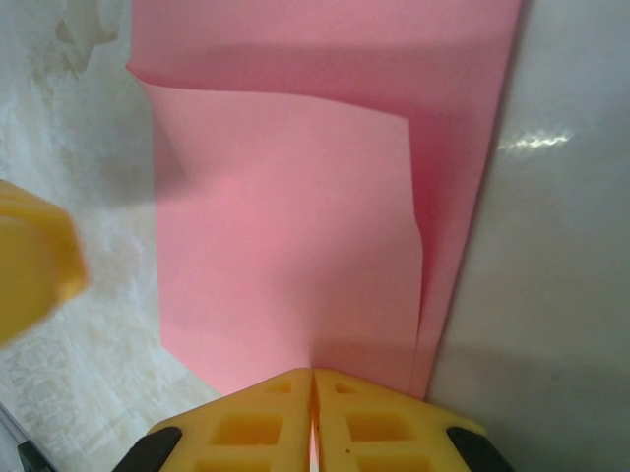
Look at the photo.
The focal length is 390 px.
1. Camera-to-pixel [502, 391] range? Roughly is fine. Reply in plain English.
The camera is 6 centimeters from pixel [502, 391].
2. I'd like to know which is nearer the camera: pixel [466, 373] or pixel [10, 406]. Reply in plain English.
Pixel [466, 373], it seems.
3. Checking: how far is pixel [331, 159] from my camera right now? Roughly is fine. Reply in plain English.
7 centimeters from the camera.
